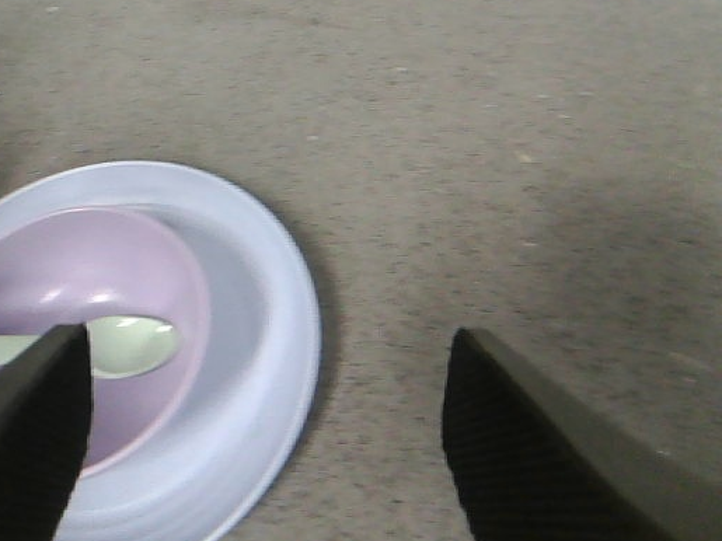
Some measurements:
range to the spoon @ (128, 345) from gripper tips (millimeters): 253
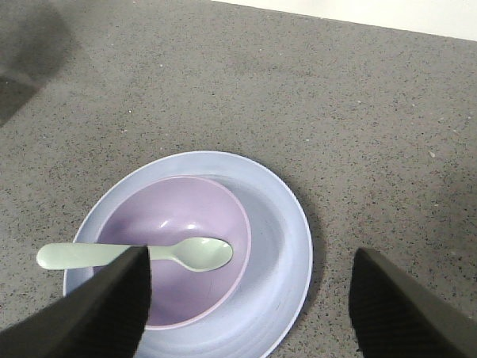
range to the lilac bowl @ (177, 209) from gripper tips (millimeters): 272
